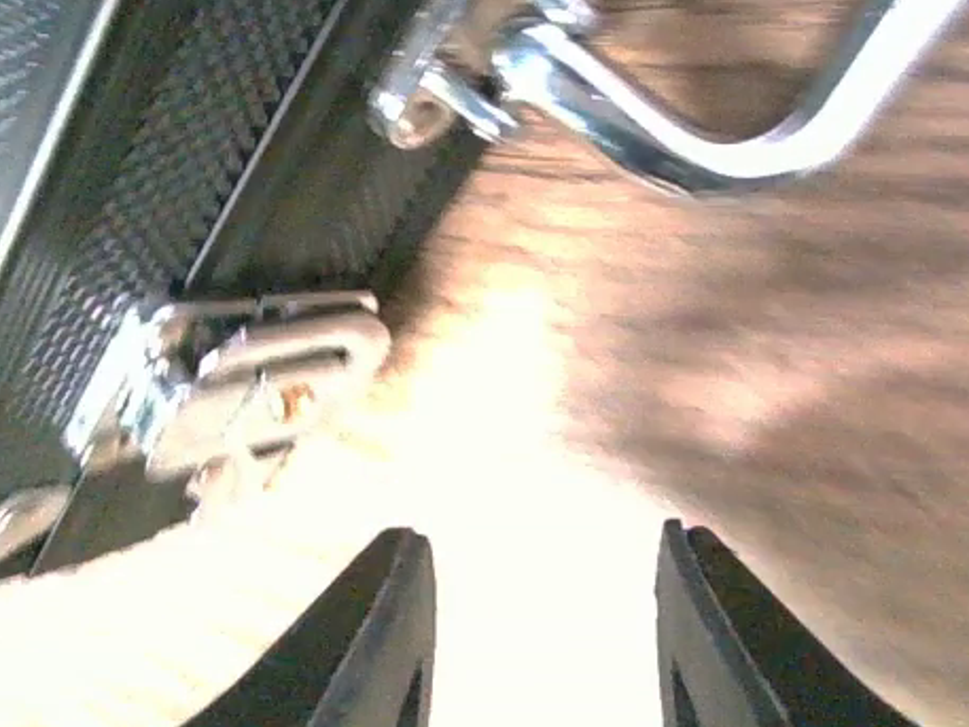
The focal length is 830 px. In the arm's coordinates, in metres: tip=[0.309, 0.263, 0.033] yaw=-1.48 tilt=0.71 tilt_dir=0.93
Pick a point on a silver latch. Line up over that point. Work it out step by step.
Silver latch: pixel (495, 47)
Where the gripper would land: (630, 531)
Gap right in the picture ≈ -0.002 m
Gap up in the picture ≈ 0.060 m
Picture right, in the arm's axes = (cos(yaw), sin(yaw)) = (cos(-1.48), sin(-1.48)) = (0.091, -0.996)
Picture up, in the arm's axes = (-sin(yaw), cos(yaw)) = (0.996, 0.091)
Move = gap right × picture right + gap up × picture up = -0.002 × (0.091, -0.996) + 0.060 × (0.996, 0.091) = (0.060, 0.007) m
Target = tip + move = (0.309, 0.263) + (0.060, 0.007) = (0.369, 0.270) m
Length of the move = √(0.060² + 0.007²) = 0.060 m
Lined up already (within 0.02 m)? 0.060 ≥ 0.02, so no
